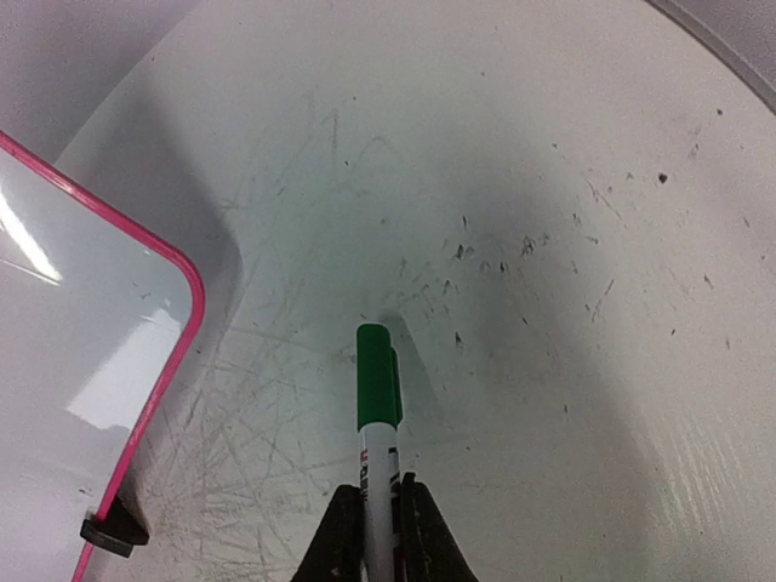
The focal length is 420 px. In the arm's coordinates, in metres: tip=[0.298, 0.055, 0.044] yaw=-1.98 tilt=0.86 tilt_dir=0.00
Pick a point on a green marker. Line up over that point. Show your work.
Green marker: at (377, 393)
Going straight down, the gripper lands at: (388, 502)
Gap right in the image ≈ -0.007 m
Gap up in the image ≈ 0.029 m
Image right, in the arm's axes = (cos(yaw), sin(yaw)) = (cos(-1.98), sin(-1.98)) = (-0.398, -0.917)
Image up, in the arm's axes = (-sin(yaw), cos(yaw)) = (0.917, -0.398)
Move = gap right × image right + gap up × image up = -0.007 × (-0.398, -0.917) + 0.029 × (0.917, -0.398) = (0.029, -0.005) m
Goal = tip + move = (0.298, 0.055) + (0.029, -0.005) = (0.327, 0.050) m
Distance to move = √(0.029² + (-0.005)²) = 0.029 m
Lined up to begin with (within 0.02 m)? 0.029 ≥ 0.02, so no
